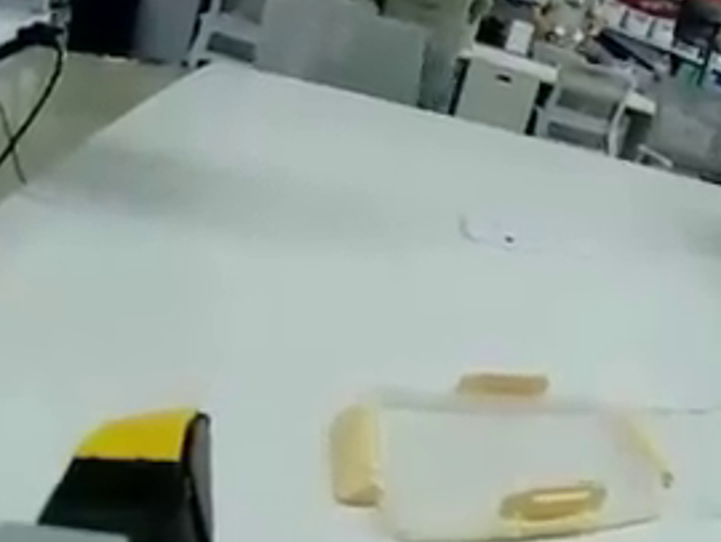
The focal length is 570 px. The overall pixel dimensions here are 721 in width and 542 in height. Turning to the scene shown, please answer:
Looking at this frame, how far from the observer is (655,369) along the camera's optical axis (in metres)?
0.431

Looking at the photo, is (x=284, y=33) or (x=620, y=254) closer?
(x=620, y=254)

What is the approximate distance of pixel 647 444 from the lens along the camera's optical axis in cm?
34.2

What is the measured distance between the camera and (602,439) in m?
0.348

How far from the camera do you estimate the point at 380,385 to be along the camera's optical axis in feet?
1.212

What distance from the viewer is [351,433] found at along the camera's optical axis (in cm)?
31.9

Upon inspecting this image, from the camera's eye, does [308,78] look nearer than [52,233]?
No

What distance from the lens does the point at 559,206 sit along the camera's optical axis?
782 millimetres

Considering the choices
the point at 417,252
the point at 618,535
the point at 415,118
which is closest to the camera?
the point at 618,535

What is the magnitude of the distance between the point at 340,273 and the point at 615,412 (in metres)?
0.251

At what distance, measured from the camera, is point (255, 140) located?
29.09 inches

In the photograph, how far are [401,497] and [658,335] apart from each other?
1.100 feet

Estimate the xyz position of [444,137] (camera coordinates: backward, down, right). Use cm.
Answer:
(-100.0, -24.3, 15.1)

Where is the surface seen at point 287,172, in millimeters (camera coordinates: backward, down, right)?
(-667, -114, -90)

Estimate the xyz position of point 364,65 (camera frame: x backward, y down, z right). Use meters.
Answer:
(-1.440, -0.541, -0.004)

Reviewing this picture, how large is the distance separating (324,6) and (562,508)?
1.383 meters

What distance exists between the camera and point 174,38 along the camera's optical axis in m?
4.361

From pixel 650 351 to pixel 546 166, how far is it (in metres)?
0.579

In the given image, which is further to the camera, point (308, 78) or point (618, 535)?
point (308, 78)

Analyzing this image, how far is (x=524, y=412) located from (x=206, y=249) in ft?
0.931

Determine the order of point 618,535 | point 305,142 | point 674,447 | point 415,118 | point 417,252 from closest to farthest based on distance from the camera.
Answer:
point 618,535, point 674,447, point 417,252, point 305,142, point 415,118

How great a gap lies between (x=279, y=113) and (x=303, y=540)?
738mm

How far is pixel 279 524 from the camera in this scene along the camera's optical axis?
0.848 ft
